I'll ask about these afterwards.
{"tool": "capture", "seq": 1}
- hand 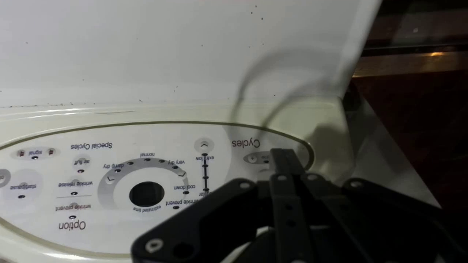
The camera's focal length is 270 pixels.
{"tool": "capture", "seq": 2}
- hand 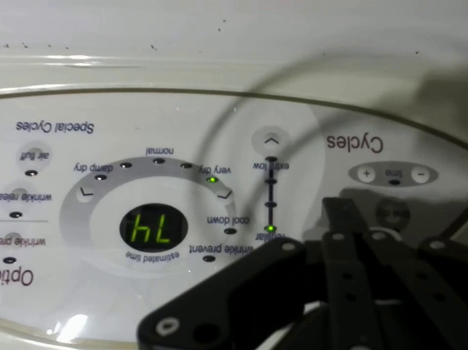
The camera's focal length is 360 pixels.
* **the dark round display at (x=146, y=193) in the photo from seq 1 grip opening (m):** 0.035
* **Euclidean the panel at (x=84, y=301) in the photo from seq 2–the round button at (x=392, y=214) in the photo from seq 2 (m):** 0.161
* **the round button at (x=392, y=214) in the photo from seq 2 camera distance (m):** 0.188
